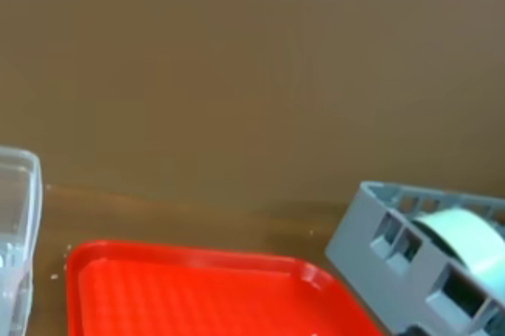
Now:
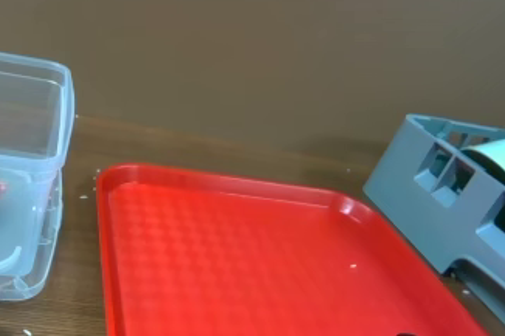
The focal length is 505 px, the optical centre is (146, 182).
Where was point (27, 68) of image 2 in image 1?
out of view
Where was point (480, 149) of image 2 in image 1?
[426, 220]
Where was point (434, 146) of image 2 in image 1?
[386, 215]
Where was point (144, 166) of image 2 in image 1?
[113, 242]
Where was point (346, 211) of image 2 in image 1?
[308, 278]
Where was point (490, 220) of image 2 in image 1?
[438, 289]
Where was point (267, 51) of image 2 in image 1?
[229, 124]
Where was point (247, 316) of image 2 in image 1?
out of view
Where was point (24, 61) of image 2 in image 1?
out of view
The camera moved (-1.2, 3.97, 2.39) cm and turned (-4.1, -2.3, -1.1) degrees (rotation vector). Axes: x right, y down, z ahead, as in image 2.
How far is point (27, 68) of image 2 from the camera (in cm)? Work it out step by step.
In image 1: out of view, so can't triangulate
Estimated depth ≈ 42.6 cm
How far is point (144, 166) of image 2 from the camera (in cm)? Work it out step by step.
In image 1: (113, 242)
Lens distortion: small
Without the rotation = (113, 242) rotated by (4.1, 2.3, 1.1) degrees = (133, 205)
Parallax in y = 205 − 166 = 39 px
Pixels from centre = 205 − 182 = 23 px
Depth = (focal length × move down − pixels from centre × move ahead) ÷ parallax = (505 × 3.97 − 23 × 2.39) ÷ 39 = (2004.85 − 54.97) ÷ 39 = 1949.88 ÷ 39 = 50.0 cm
